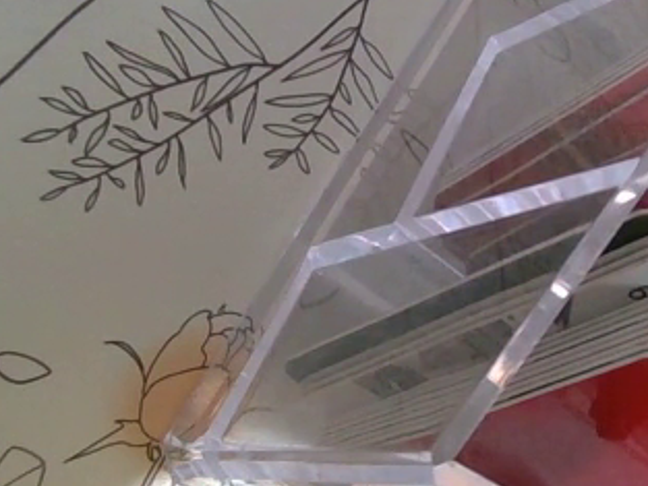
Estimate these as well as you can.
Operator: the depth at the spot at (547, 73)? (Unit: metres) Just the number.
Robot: 0.090
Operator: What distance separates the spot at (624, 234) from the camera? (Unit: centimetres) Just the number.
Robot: 7.4
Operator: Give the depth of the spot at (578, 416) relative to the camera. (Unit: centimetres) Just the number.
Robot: 8.3
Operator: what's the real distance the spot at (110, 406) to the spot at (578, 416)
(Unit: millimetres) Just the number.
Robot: 57
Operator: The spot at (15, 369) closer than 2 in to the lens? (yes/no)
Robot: No.
